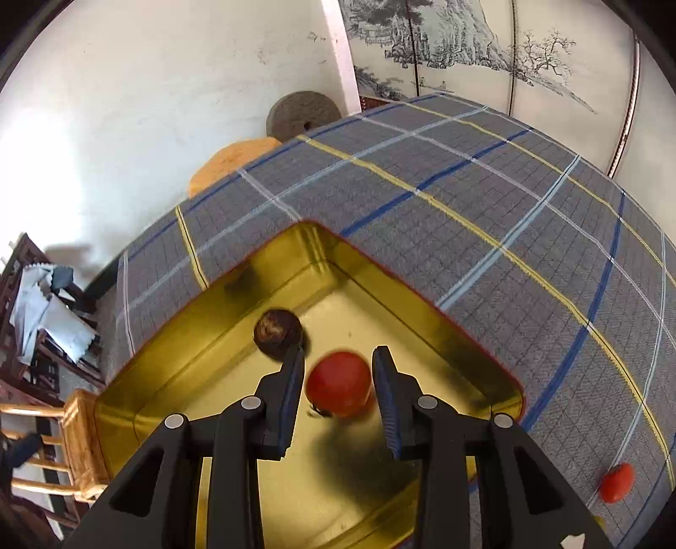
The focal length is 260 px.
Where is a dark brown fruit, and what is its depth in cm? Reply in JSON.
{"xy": [277, 332], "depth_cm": 16.0}
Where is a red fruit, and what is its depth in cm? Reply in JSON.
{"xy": [338, 382], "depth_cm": 12.2}
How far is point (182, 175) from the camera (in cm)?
120.7
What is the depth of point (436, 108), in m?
0.367
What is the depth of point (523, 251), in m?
0.181
